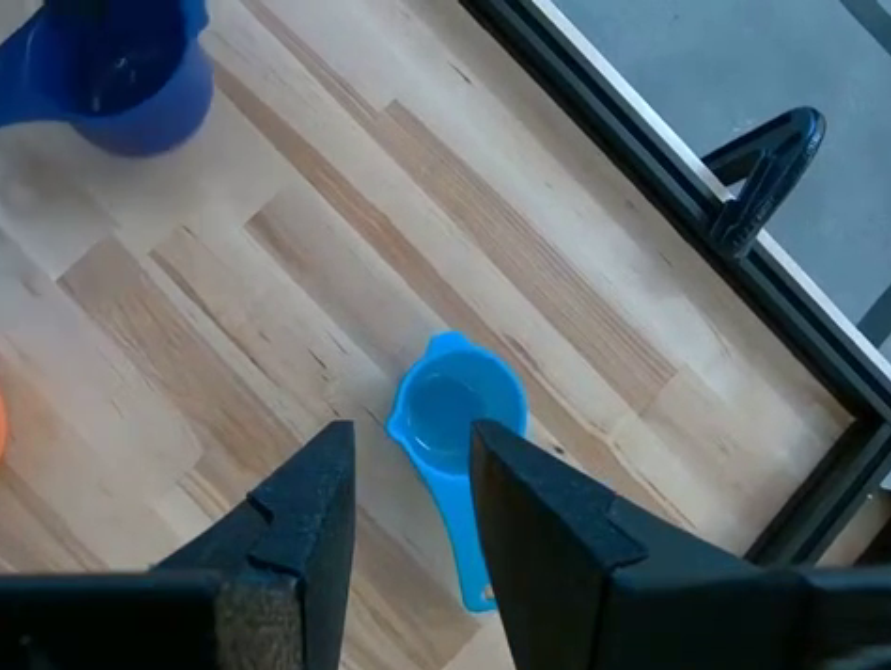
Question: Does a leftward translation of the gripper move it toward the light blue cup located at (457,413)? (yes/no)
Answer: No.

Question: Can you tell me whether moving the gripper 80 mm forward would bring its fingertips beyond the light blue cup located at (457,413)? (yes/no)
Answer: No.

